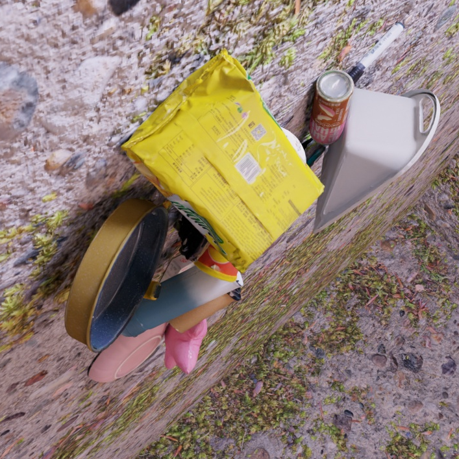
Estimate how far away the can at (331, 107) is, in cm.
95.9
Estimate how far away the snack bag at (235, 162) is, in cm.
67.9
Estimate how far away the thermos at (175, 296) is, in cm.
97.0
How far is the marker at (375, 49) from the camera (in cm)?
98.3
